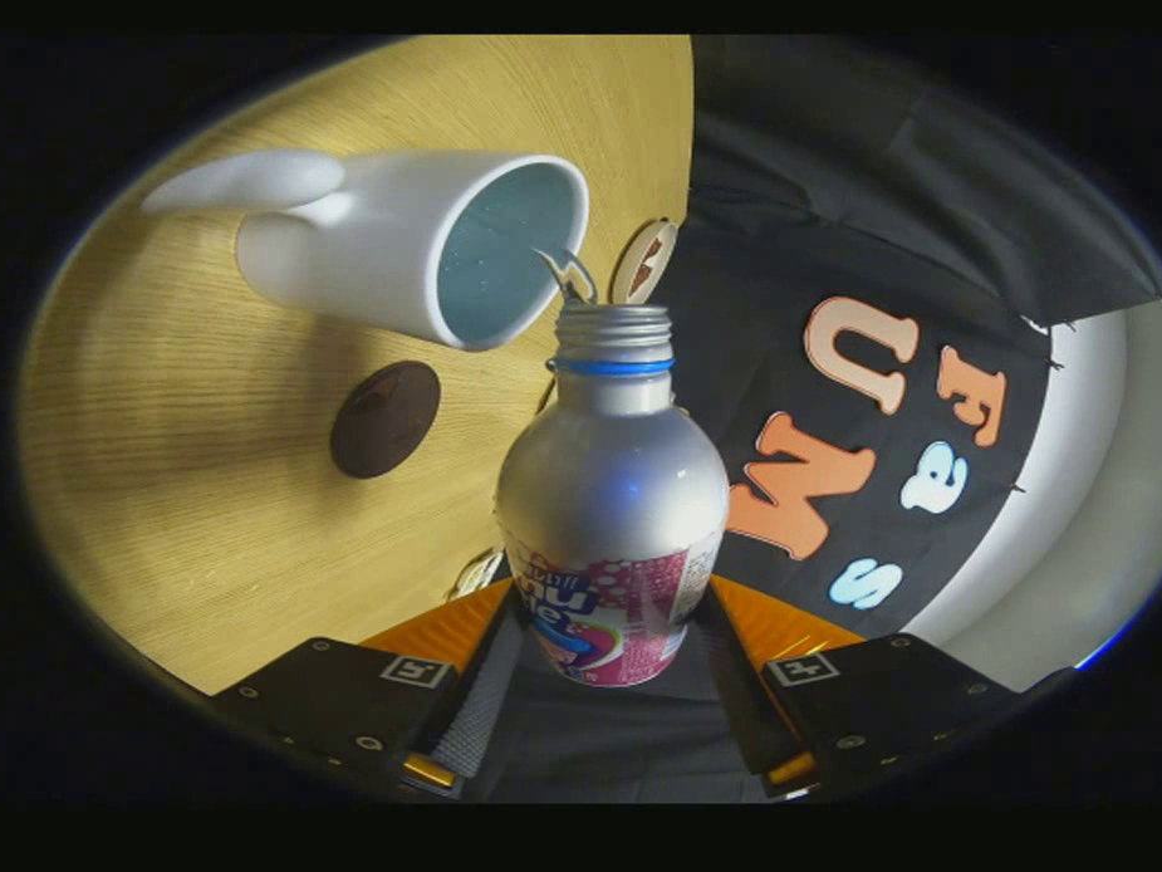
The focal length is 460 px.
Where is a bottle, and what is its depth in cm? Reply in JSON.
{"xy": [611, 506], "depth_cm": 9.5}
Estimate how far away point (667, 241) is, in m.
0.67
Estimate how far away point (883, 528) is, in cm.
72.3
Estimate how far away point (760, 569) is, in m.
0.75
